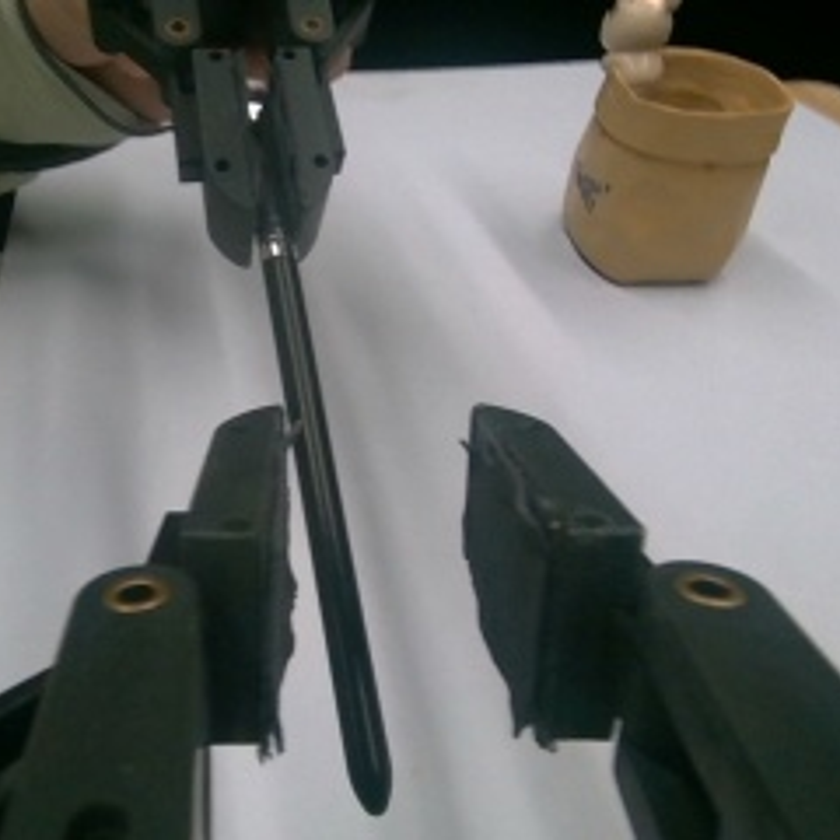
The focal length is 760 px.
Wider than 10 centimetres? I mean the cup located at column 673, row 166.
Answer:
No.
